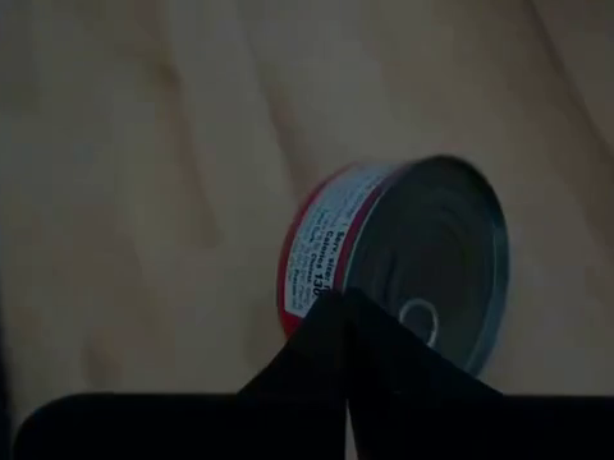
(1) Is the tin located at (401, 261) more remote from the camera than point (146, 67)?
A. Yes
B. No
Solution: B. No
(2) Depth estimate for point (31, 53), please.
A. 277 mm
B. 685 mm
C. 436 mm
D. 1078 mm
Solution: A. 277 mm
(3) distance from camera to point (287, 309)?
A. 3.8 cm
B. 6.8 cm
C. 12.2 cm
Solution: C. 12.2 cm
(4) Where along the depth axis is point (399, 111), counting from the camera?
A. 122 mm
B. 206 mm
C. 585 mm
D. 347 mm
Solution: B. 206 mm
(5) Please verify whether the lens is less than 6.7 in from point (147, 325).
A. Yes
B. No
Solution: B. No
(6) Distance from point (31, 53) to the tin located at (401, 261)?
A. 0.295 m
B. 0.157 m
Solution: A. 0.295 m
